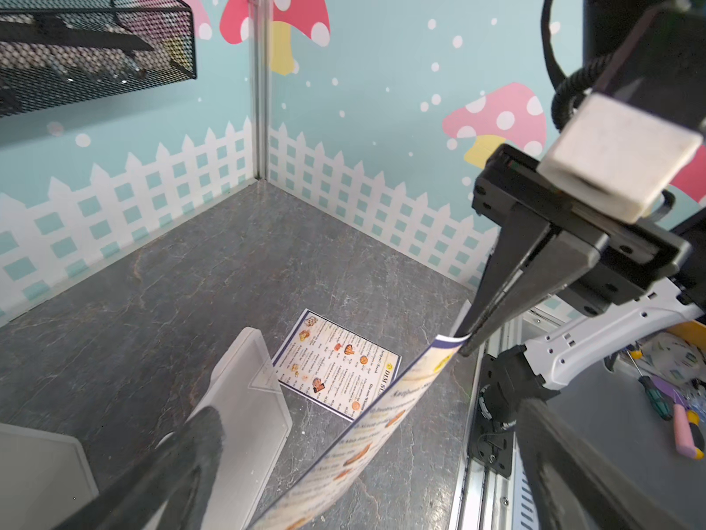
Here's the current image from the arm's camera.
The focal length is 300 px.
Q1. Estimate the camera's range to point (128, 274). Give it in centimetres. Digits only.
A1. 57.9

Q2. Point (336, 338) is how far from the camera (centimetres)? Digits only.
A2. 57.4

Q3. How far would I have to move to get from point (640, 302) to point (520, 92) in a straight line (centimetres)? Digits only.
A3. 38.3

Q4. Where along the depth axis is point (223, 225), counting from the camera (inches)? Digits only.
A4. 28.3

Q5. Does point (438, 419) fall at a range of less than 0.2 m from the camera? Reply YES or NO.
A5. NO

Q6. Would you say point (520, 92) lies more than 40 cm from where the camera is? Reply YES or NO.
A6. YES

